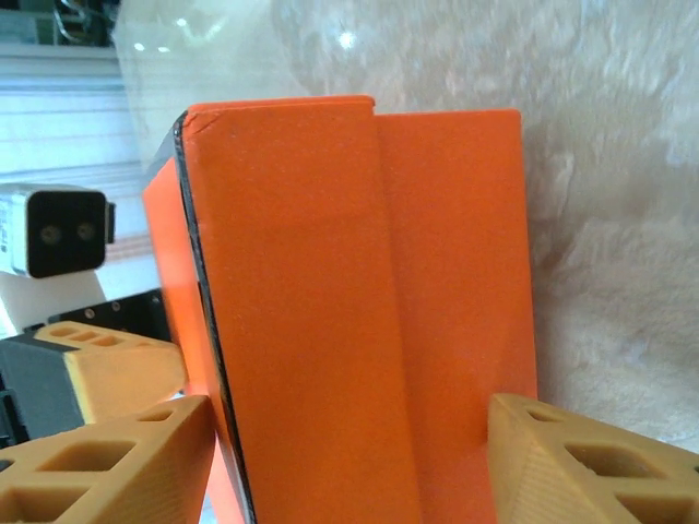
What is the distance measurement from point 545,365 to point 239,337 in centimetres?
8.7

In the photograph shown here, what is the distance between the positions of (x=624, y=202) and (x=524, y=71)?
39 mm

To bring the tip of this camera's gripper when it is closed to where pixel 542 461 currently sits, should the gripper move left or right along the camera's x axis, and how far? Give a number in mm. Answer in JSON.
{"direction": "right", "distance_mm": 30}

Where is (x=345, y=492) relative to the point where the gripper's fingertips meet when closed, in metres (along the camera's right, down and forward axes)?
(-0.001, 0.010, -0.013)

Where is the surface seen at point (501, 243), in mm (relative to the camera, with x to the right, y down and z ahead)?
(34, -3, 93)

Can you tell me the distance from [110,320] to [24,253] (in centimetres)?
5.1

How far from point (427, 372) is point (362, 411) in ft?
0.052

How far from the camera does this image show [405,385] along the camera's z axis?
0.086m

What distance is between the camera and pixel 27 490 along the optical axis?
0.195 feet

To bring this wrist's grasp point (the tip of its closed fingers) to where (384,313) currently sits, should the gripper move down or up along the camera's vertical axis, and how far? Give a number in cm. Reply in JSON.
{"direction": "up", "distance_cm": 2.4}

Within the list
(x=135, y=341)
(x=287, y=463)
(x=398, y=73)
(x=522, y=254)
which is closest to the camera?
(x=287, y=463)

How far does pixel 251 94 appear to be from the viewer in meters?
0.237

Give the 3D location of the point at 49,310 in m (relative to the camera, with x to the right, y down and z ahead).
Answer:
(-0.139, 0.024, 0.200)

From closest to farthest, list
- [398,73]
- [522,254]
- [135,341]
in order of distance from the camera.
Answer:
[522,254] < [398,73] < [135,341]

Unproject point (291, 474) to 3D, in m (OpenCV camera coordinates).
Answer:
(-0.010, 0.039, 0.077)

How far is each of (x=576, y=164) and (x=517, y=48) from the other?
32mm

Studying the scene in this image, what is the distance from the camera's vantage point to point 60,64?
0.543 metres

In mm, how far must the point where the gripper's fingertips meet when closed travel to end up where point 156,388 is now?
95

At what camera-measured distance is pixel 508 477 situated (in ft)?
0.264

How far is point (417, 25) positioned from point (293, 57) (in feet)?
0.264

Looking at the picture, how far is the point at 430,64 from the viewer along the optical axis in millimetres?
127

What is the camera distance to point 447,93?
0.408 ft

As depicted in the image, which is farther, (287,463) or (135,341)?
(135,341)

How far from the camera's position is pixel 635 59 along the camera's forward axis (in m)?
0.084

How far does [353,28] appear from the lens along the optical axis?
153 millimetres
